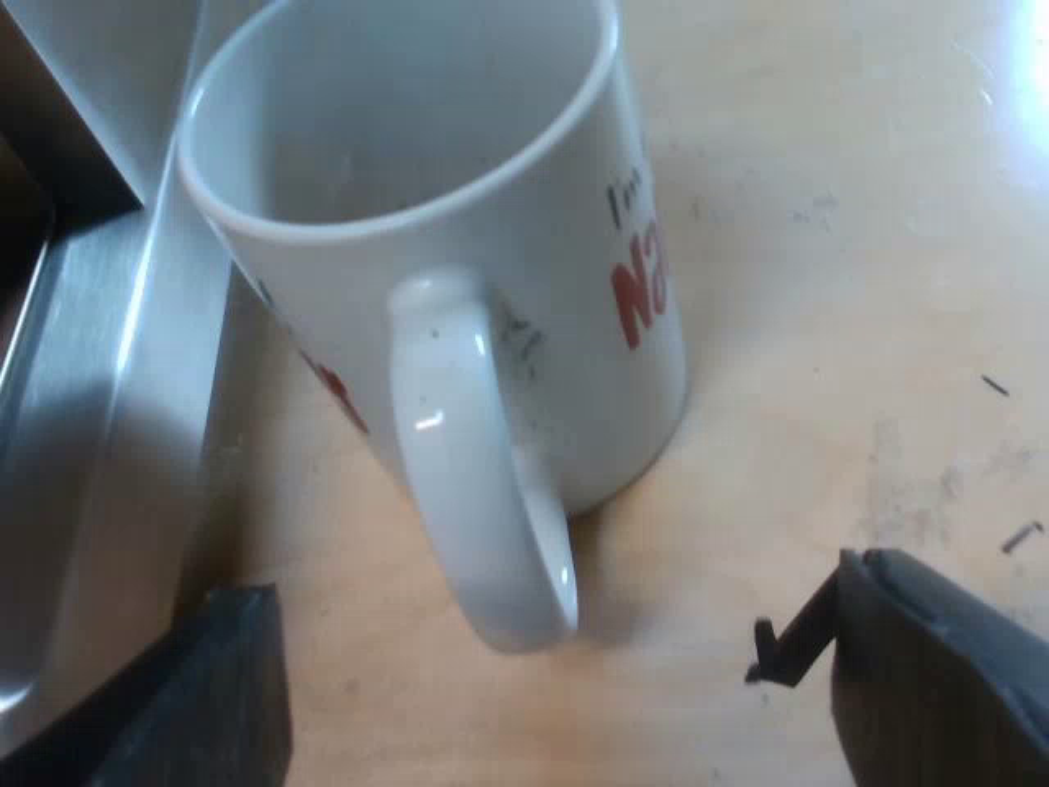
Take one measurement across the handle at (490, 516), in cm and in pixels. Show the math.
Actual size ~ 6.7 cm
Edge pixels: (411, 279), (535, 648)
Apparent size = sqrt((535 - 411)**2 + (648 - 279)**2) = 389 px
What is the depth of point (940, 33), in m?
0.288
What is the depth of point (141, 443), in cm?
21.2
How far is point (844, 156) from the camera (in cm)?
26.9
